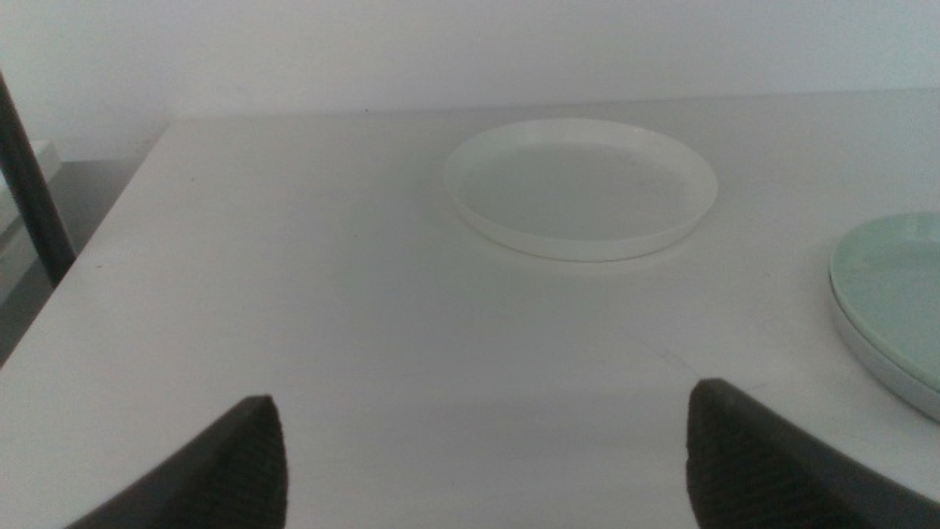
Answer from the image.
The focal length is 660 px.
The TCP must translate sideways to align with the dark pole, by 254 mm left.
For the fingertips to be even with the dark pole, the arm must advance 270 mm.
